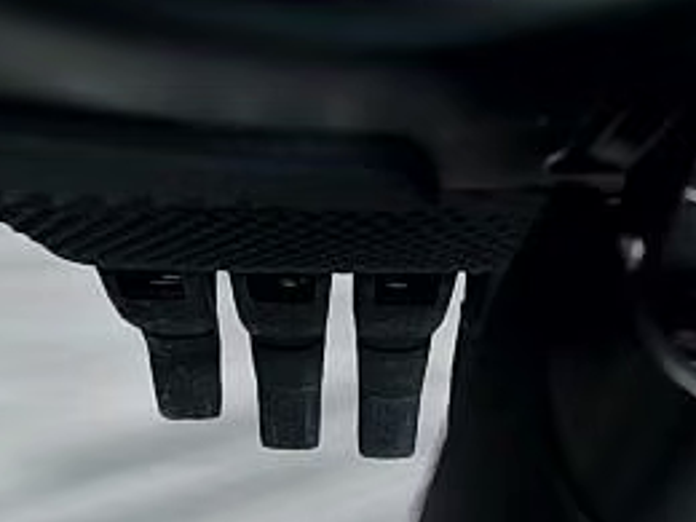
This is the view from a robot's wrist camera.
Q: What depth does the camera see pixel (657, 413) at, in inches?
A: 2.2
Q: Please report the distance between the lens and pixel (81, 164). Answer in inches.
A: 2.6
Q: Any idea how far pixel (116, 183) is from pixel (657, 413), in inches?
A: 1.8
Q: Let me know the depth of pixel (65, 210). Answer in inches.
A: 3.0
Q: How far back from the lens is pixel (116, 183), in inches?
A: 2.7
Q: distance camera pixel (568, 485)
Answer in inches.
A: 2.4
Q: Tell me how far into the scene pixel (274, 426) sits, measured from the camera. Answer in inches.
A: 7.6
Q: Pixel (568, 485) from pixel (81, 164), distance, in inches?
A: 1.8
